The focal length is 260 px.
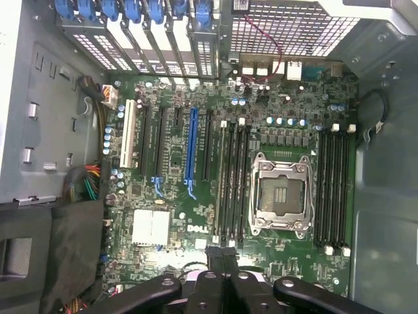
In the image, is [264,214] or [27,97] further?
[264,214]

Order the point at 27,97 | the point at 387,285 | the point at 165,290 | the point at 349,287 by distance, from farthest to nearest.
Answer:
the point at 349,287, the point at 387,285, the point at 27,97, the point at 165,290

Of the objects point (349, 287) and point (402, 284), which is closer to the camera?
point (402, 284)

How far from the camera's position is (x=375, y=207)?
0.28 m

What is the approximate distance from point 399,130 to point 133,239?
0.31 m

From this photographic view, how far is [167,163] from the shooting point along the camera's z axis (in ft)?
1.08

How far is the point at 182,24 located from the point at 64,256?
0.776 ft

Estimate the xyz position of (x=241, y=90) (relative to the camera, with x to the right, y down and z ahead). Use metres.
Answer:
(0.042, -0.089, 0.333)

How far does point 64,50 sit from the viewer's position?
0.825 feet

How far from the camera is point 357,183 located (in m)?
0.32

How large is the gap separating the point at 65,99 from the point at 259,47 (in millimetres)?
214

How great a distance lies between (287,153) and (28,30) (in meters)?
0.29

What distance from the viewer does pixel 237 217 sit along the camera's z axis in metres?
0.32

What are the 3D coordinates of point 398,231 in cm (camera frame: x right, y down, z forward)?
(17.8, 6.7, 23.8)

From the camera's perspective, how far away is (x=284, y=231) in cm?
31.8

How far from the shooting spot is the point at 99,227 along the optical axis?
0.30 metres

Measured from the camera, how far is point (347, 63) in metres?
0.28
